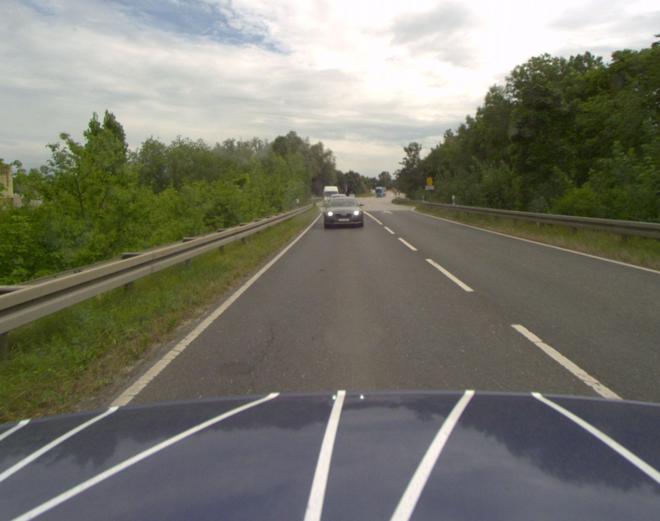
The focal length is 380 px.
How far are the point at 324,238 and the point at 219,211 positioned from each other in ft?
13.6

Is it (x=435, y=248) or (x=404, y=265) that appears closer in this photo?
(x=404, y=265)

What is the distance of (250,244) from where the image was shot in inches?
469

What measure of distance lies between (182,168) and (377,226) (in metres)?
12.7

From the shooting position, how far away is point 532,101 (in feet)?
54.0

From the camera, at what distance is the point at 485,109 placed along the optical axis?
98.4 ft

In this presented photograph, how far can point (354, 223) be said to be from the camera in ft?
59.8

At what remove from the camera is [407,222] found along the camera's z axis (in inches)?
821

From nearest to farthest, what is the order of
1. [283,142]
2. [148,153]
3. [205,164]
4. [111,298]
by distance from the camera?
[111,298]
[148,153]
[205,164]
[283,142]

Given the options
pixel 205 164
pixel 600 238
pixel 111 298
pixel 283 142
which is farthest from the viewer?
pixel 283 142

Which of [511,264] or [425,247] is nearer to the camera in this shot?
[511,264]

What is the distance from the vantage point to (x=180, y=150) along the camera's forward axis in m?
24.6

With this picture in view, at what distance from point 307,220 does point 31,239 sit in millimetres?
15428

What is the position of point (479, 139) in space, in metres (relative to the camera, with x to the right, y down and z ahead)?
(15.77, -12.66, 37.72)

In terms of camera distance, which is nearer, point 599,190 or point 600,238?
point 600,238

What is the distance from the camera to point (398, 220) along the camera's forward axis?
2211cm

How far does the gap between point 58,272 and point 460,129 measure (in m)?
51.7

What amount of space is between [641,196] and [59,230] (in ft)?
44.4

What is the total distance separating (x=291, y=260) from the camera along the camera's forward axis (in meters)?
9.91

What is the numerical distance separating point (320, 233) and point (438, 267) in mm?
8455

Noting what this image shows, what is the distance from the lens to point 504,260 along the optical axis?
9.08 meters

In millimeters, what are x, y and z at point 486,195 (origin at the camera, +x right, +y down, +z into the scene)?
(9116, -3774, 21405)

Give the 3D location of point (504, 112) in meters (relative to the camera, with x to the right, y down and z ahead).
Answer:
(13.89, -11.71, 28.13)
